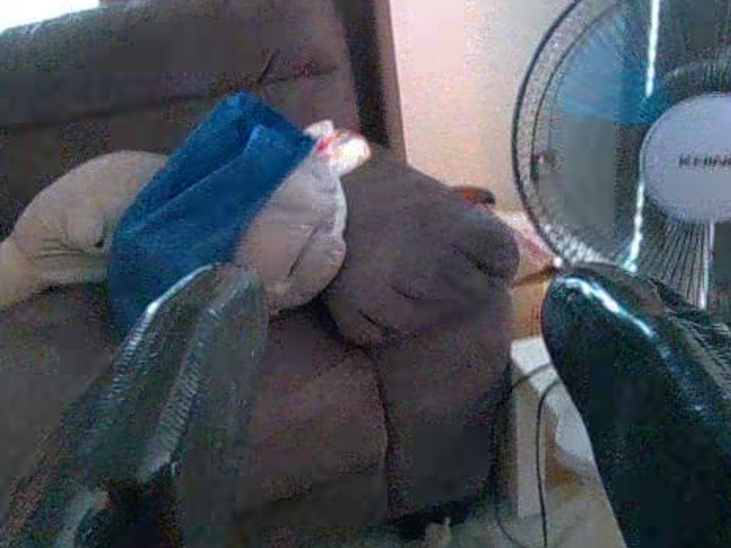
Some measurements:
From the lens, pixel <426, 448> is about 100.5 centimeters away.
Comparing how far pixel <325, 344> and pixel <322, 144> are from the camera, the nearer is pixel <325, 344>.
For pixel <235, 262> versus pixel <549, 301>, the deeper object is pixel <235, 262>.
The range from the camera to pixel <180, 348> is 7.4 centimeters.
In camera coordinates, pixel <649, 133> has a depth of 53.7 centimeters.
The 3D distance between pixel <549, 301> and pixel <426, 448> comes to 93.9 centimeters.
